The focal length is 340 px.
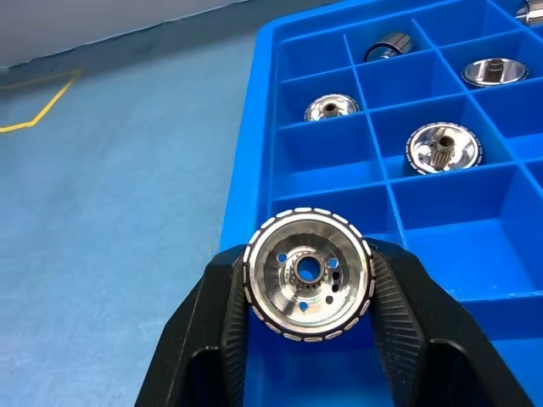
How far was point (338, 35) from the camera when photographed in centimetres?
23.0

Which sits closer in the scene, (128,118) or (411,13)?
(411,13)

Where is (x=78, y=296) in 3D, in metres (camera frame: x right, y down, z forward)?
(-0.120, 0.056, 0.207)

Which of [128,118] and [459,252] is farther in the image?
[128,118]

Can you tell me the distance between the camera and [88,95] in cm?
43.2

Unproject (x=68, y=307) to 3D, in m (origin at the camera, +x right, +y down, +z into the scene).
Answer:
(-0.124, 0.062, 0.203)

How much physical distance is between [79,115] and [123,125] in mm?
88

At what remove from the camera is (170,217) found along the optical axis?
0.24 metres

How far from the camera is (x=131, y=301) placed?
19.5cm

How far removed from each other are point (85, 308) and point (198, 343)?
6.70 inches

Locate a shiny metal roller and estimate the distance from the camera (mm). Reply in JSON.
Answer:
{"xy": [307, 275], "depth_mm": 99}

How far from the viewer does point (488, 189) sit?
0.474ft

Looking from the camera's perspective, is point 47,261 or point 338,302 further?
point 47,261

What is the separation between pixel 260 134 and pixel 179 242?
9.7cm

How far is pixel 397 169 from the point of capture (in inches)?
7.23

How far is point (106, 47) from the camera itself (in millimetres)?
545

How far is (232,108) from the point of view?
317 millimetres

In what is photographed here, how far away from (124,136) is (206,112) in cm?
8.7
